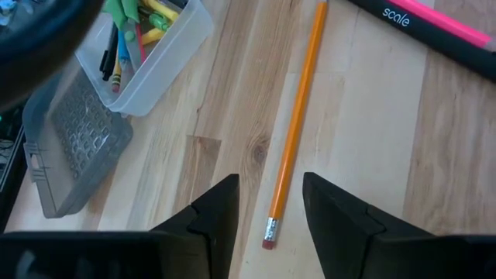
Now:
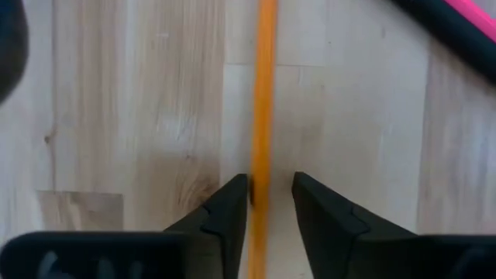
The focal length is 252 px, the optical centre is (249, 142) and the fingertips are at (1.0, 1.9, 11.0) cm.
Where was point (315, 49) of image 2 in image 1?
[341, 61]
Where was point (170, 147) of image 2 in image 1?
[250, 116]
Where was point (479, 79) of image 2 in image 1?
[474, 75]
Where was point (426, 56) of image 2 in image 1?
[424, 63]
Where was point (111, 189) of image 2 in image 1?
[217, 137]
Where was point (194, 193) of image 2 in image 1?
[256, 143]
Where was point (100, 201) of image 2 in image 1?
[210, 143]
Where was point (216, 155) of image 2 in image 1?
[272, 123]
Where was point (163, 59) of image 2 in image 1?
[257, 71]
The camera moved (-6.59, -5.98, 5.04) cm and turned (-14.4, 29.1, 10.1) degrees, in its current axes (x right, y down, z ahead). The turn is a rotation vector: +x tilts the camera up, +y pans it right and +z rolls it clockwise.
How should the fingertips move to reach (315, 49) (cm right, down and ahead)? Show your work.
In image 1: (341, 61)
Lens distortion: small
With the camera's turn undone = (341, 61) rotated by (14.4, -29.1, -10.1) degrees = (189, -18)
Parallax in x = 189 - 315 = -126 px
Pixels from centre = 189 - 249 = -60 px
Depth = (focal length * move right - pixels from centre * move ahead) / parallax = (252 * (-6.59) - (-60) * 5.04) / (-126) = (-1660.68 - (-302.4)) / (-126) = -1358.28 / (-126) = 10.8 cm
Right of the camera = (x - centre x) * depth / focal length = (315 - 249) * 10.8 / 252 = 2.8 cm
Down from the camera = (y - centre y) * depth / focal length = (49 - 142) * 10.8 / 252 = -4.0 cm
Offset = (right, down, depth) - fingertips = (2.8, -4.0, 10.8) - (1.0, 1.9, 11.0) = (1.8, -5.9, -0.2) cm
Between the fingers? no
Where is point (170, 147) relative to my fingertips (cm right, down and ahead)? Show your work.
In image 1: (250, 116)
Lens distortion: small
With the camera's turn undone = (250, 116) rotated by (14.4, -29.1, -10.1) degrees = (92, 52)
Parallax in y = 52 - 147 = -95 px
Pixels from centre = 52 - 142 = -90 px
Depth = (focal length * move down - pixels from centre * move ahead) / parallax = (252 * (-5.98) - (-90) * 5.04) / (-95) = (-1506.96 - (-453.6)) / (-95) = -1053.36 / (-95) = 11.1 cm
Right of the camera = (x - centre x) * depth / focal length = (170 - 249) * 11.1 / 252 = -3.5 cm
Down from the camera = (y - centre y) * depth / focal length = (147 - 142) * 11.1 / 252 = 0.2 cm
Offset = (right, down, depth) - fingertips = (-3.5, 0.2, 11.1) - (1.0, 1.9, 11.0) = (-4.5, -1.7, 0.1) cm
Between the fingers? maybe
